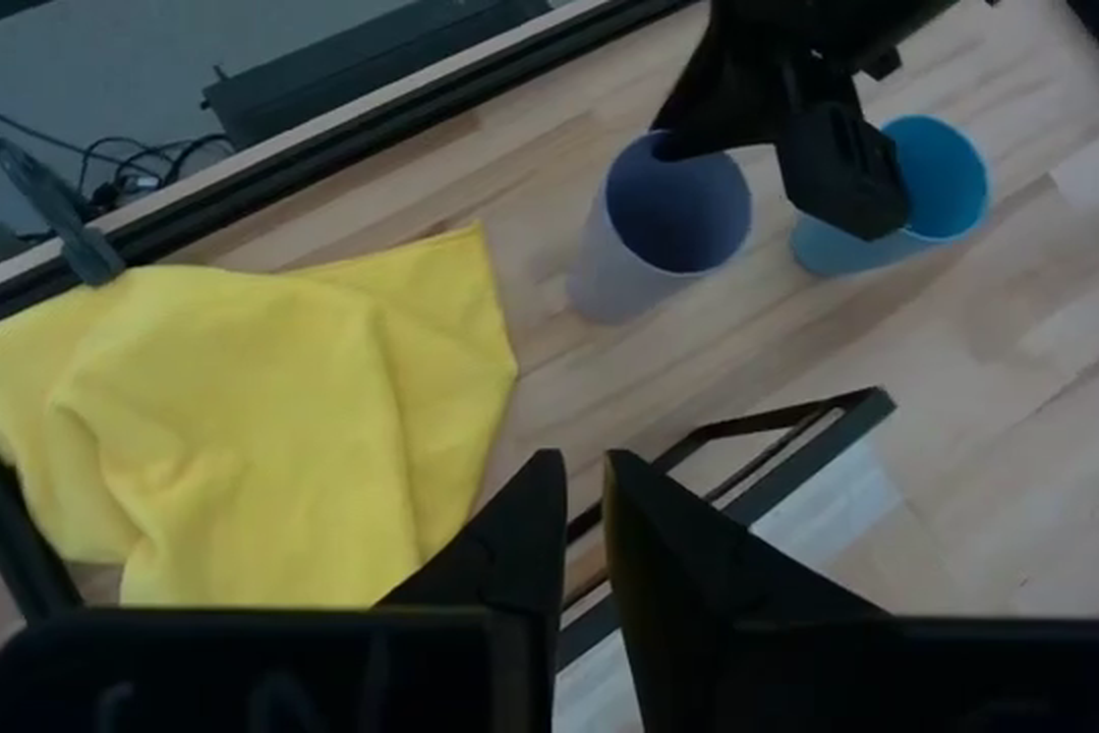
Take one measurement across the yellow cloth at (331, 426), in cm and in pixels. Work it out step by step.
Physical span ~ 27.3 cm
Edge pixels: (17, 466), (504, 405)
Span in pixels = sqrt((504 - 17)**2 + (466 - 405)**2) = 491 px
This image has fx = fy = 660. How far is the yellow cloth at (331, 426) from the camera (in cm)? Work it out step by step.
Distance from the camera = focal length * physical span / span in pixels = 660 * 27.3 / 491 = 36.7 cm
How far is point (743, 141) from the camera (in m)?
0.29
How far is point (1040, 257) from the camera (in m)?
0.49
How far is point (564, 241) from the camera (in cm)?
44.8
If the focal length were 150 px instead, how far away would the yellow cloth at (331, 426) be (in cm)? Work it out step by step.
Distance from the camera = focal length * physical span / span in pixels = 150 * 27.3 / 491 = 8.3 cm
